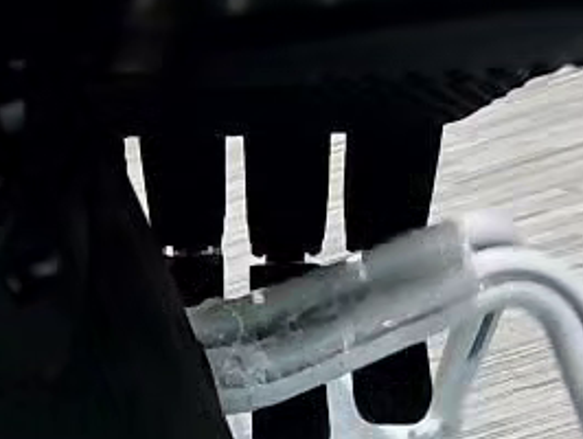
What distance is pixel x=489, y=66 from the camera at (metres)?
Looks like 0.067 metres.
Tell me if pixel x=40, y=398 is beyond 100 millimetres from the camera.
nope
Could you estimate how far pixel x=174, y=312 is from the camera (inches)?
About 2.6 inches.
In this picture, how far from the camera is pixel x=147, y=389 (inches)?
Looks like 2.4 inches.
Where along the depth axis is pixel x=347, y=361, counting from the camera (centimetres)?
Looks like 10.4 centimetres.
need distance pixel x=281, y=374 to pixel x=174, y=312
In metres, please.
Somewhere around 0.039 metres.
